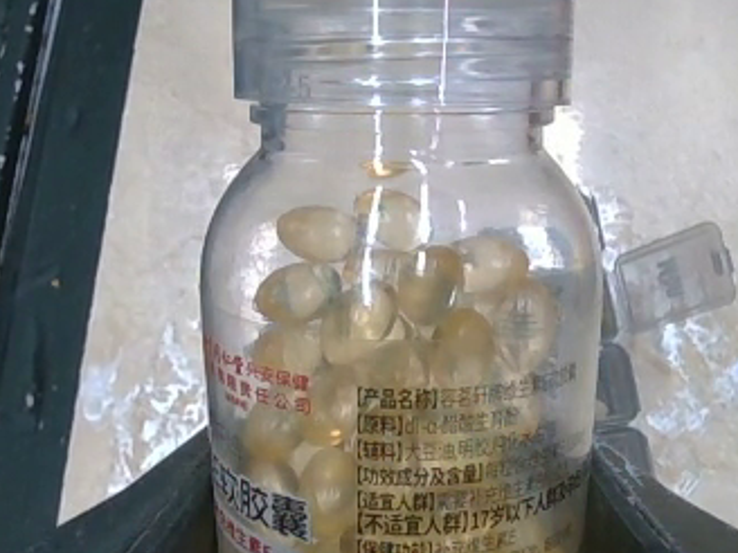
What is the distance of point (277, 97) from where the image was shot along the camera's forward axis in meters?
0.10

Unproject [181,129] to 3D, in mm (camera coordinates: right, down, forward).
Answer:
(-72, -56, 348)

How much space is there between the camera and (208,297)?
105 mm

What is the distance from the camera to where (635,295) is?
0.31 metres

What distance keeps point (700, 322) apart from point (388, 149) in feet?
0.83

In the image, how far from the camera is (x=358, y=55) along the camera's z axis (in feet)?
0.29

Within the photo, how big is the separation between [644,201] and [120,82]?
209 mm

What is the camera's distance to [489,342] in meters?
0.09

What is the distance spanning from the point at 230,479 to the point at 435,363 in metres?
0.03

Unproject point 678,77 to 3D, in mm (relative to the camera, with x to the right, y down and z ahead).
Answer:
(121, -78, 346)

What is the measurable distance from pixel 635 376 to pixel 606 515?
8.23 inches

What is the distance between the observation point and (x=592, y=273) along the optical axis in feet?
0.35

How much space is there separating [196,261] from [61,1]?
130 millimetres

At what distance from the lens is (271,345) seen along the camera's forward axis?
0.10 metres

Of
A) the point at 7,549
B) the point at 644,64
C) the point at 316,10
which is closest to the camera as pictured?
the point at 316,10

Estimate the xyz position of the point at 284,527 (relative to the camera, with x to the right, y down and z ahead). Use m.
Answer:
(-0.009, 0.028, 0.099)

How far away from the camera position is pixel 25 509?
1.001 ft

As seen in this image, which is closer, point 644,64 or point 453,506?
point 453,506

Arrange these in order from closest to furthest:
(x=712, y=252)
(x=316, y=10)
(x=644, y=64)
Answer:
(x=316, y=10) → (x=712, y=252) → (x=644, y=64)

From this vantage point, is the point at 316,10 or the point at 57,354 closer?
the point at 316,10

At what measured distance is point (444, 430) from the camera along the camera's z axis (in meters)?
0.09

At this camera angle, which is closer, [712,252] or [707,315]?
[712,252]
